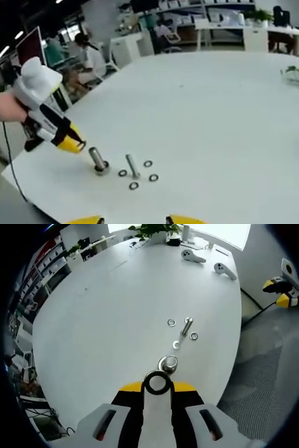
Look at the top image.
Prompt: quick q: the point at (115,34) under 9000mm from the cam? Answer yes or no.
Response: Yes.

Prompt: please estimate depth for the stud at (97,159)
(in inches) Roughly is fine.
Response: 14in.

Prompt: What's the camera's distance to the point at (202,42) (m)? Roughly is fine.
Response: 5.03m.

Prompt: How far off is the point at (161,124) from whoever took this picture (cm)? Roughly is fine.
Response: 49cm.

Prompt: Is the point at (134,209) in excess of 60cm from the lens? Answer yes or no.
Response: No.

